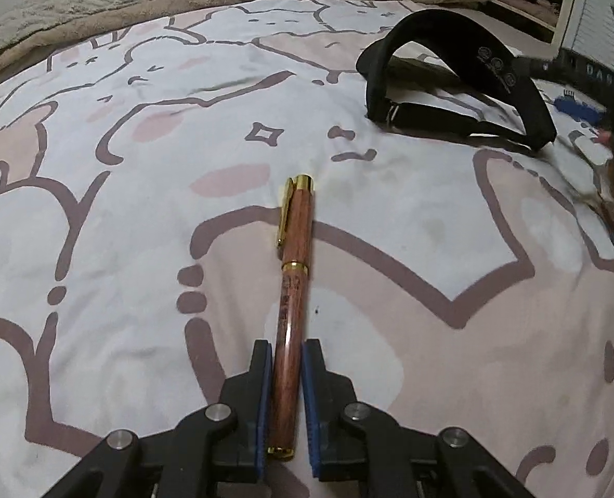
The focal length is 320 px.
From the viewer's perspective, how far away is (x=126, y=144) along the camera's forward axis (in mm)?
214

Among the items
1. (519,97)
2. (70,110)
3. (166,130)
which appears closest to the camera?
(166,130)

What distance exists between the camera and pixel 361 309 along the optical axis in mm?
134

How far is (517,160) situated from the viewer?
0.736 ft

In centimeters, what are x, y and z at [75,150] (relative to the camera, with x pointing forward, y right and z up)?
(21.6, -19.9, 9.0)

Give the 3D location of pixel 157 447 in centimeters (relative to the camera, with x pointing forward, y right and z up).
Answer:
(6.0, -3.6, -4.8)

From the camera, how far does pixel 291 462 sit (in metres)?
0.092

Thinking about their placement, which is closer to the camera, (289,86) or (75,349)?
(75,349)

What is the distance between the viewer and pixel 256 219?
165 millimetres

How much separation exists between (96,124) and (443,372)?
1.097 feet

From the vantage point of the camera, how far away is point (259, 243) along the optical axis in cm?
15.5

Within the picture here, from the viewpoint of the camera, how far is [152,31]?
44.9 centimetres

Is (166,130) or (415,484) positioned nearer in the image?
(415,484)

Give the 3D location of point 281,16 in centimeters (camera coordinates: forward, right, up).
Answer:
(49.6, -3.9, 45.1)

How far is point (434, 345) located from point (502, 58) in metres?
0.311

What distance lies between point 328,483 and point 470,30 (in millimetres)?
382

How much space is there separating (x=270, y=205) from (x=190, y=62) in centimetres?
28.8

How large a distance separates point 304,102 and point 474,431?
10.05 inches

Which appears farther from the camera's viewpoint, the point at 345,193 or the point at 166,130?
the point at 166,130

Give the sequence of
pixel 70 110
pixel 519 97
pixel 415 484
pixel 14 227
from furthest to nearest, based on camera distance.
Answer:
pixel 70 110 > pixel 519 97 > pixel 14 227 > pixel 415 484

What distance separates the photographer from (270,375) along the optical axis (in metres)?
0.099

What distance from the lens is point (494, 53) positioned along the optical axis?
0.248 m

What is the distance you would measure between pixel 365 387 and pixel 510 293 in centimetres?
9.3
